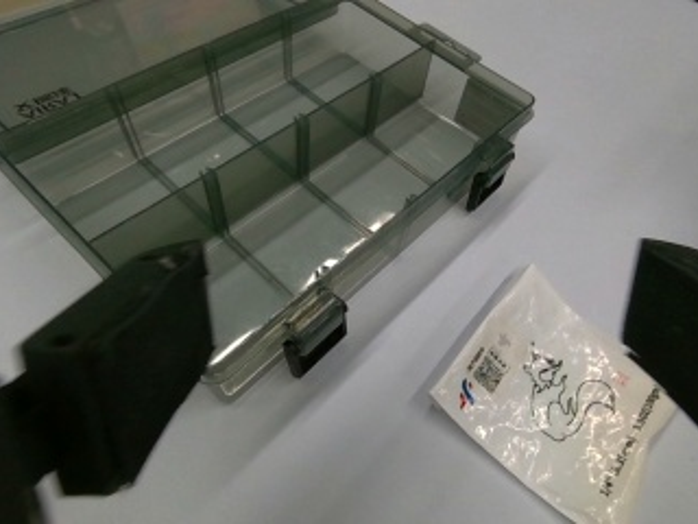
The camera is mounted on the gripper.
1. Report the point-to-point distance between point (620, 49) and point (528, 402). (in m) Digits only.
0.296
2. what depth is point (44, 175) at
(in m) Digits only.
0.206
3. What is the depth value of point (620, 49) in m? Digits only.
0.337
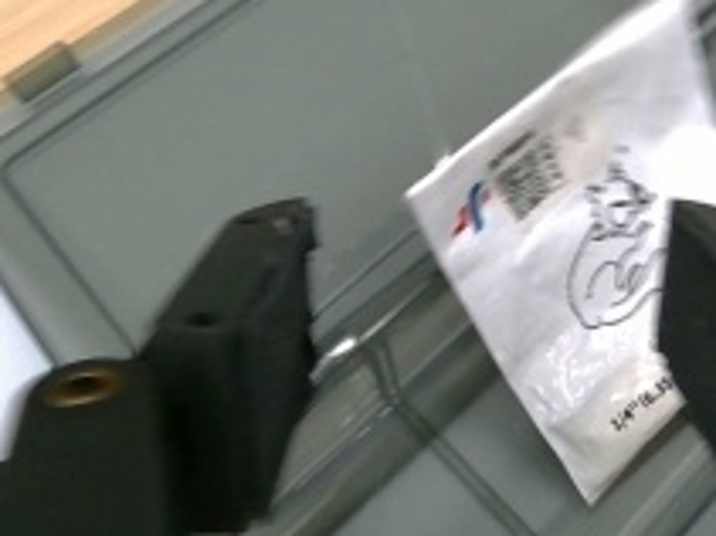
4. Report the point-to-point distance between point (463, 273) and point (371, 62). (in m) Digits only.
0.098
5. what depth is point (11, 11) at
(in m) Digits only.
0.278
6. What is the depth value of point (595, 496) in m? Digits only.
0.159
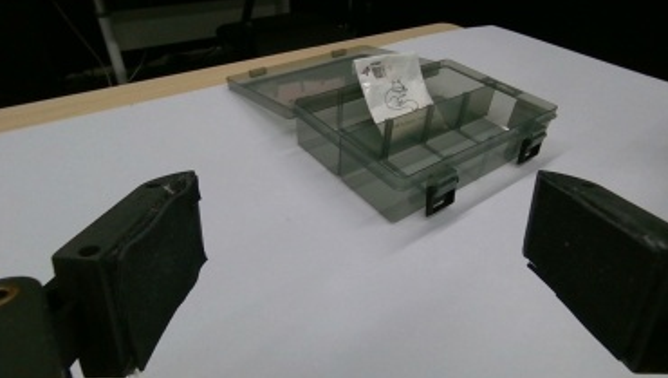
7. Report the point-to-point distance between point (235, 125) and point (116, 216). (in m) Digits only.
0.309
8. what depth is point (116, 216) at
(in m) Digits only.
0.074
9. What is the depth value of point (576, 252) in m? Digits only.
0.081
